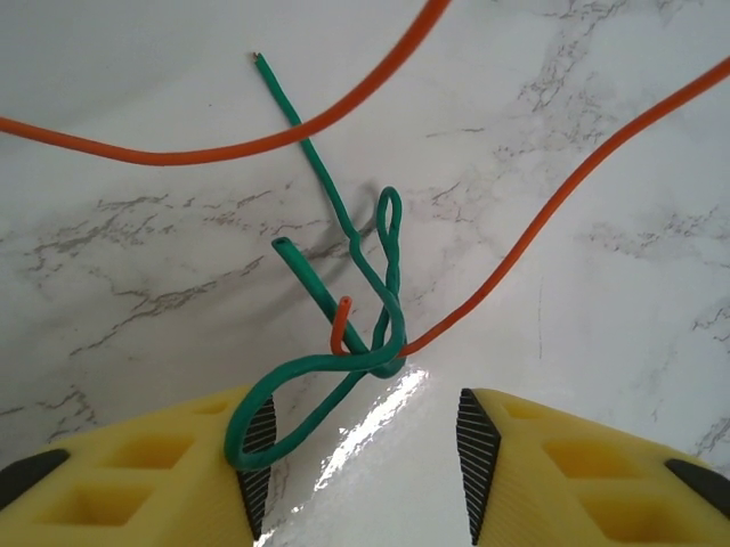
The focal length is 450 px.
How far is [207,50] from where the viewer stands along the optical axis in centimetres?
11.4

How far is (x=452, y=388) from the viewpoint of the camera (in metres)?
0.14

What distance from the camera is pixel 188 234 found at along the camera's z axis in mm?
108

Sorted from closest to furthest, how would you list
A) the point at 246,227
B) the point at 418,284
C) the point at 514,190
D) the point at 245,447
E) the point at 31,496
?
1. the point at 31,496
2. the point at 245,447
3. the point at 246,227
4. the point at 418,284
5. the point at 514,190

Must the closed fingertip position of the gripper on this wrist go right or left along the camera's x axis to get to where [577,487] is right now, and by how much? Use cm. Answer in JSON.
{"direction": "right", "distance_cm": 2.8}

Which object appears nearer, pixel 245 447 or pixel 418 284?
pixel 245 447

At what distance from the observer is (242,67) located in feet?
0.39

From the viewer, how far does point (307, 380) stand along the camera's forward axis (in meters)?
0.12

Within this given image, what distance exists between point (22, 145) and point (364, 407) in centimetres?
10.3

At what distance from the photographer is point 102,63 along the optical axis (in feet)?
0.34

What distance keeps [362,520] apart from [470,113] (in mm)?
132

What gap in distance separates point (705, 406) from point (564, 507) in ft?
0.65

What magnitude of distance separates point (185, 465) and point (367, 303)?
7.3 centimetres

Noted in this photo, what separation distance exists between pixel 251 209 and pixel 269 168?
0.041ft

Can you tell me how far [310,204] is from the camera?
12.3 centimetres

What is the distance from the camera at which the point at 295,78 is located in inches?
4.92

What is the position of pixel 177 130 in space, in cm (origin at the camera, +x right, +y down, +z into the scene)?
(-4.6, -3.5, 10.9)

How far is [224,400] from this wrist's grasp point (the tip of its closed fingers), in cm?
3.0

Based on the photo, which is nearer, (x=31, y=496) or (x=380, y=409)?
(x=31, y=496)

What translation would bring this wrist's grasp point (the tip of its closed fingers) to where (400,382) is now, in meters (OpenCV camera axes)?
(0.010, 0.002, 0.036)

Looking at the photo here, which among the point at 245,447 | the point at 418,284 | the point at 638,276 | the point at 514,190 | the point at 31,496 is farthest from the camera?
the point at 638,276

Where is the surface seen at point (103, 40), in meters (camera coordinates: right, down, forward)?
(-0.061, -0.055, 0.104)

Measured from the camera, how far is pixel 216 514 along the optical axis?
6.6 centimetres

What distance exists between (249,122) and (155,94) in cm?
2.3

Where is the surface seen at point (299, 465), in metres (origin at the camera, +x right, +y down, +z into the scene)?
(-0.016, 0.050, 0.115)

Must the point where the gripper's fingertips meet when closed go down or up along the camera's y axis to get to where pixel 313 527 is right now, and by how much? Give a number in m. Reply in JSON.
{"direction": "down", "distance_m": 0.037}
